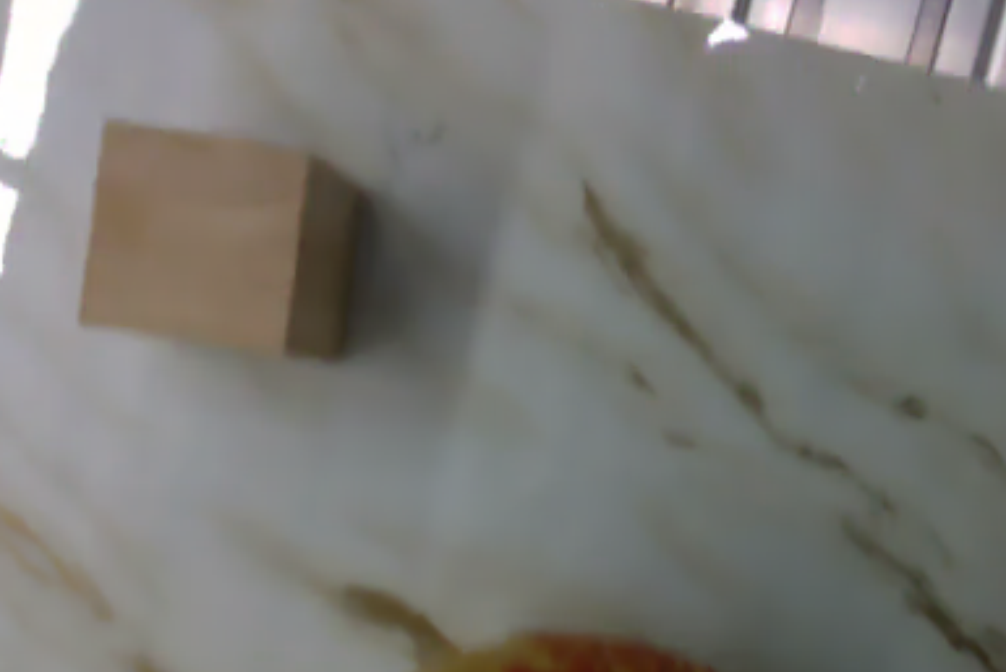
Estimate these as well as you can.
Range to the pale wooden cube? 33.1 centimeters
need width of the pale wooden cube 7.5 centimeters
